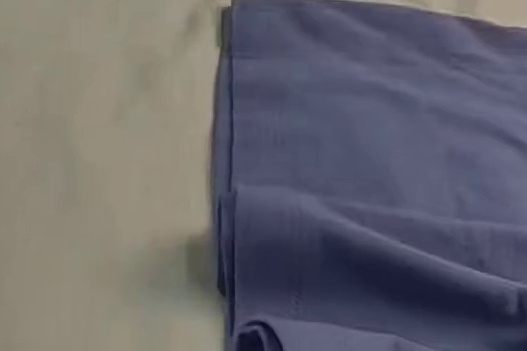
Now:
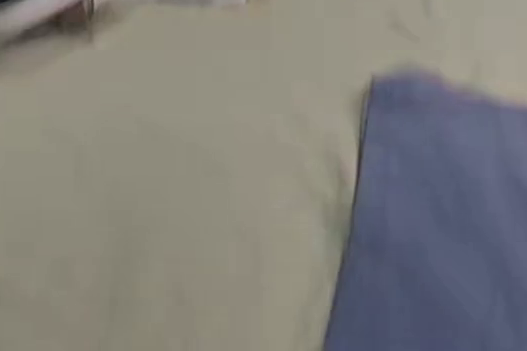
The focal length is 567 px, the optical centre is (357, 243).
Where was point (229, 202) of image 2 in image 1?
[129, 18]
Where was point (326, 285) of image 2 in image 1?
[220, 113]
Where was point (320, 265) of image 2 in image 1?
[218, 90]
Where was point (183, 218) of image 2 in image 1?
[71, 34]
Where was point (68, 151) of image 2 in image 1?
out of view
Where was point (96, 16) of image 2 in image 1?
out of view
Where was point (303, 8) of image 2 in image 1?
out of view
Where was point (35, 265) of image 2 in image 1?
out of view
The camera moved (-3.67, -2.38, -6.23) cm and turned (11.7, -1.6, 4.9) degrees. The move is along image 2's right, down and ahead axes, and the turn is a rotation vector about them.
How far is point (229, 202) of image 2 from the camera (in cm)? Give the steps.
In image 1: (129, 18)
Lens distortion: too large to triangulate
Depth ≈ 34.3 cm
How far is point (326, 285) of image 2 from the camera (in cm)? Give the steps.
In image 1: (220, 113)
Lens distortion: too large to triangulate
Depth ≈ 29.8 cm
